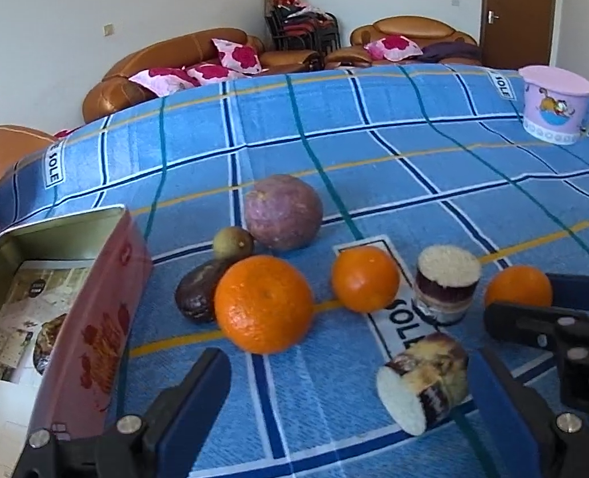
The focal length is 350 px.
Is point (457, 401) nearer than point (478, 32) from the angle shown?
Yes

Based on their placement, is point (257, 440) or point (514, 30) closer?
point (257, 440)

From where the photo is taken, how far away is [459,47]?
2.806 metres

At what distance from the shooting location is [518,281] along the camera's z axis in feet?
0.470

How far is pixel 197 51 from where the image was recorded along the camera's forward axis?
8.502ft

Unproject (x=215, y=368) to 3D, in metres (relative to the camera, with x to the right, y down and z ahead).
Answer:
(-0.026, 0.040, 0.102)

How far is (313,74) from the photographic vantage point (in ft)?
1.311

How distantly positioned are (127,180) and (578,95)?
0.537 meters

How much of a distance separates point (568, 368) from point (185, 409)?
0.111m

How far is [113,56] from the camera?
7.081 feet

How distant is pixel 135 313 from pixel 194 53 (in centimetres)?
294.7

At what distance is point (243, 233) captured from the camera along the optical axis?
216mm

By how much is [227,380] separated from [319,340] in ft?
0.222

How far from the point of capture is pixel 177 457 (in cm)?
7.0

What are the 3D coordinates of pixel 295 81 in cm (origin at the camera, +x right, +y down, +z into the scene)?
(-0.4, -19.0, 39.3)

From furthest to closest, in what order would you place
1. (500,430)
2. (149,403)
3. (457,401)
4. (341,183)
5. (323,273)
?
(341,183) → (323,273) → (149,403) → (457,401) → (500,430)

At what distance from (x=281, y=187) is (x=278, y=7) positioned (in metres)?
4.054

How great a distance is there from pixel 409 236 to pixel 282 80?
27.3 centimetres

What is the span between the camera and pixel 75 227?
0.224m

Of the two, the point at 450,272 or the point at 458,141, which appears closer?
the point at 450,272

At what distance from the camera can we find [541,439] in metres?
0.052

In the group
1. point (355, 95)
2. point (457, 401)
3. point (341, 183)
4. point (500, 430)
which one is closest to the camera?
point (500, 430)

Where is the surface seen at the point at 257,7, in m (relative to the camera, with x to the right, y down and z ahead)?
(-0.552, -2.785, 3.537)
